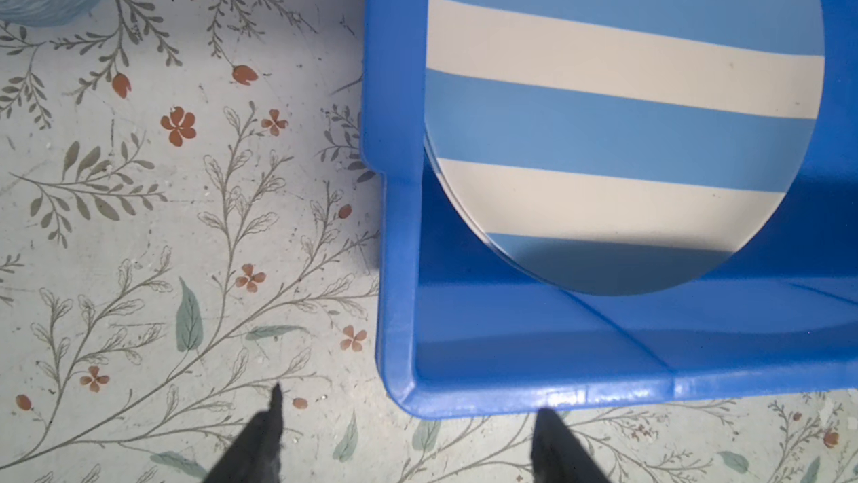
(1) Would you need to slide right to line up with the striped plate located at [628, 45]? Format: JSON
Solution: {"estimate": true}
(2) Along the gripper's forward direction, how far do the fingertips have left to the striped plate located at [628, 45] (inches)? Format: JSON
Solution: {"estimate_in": 6.0}
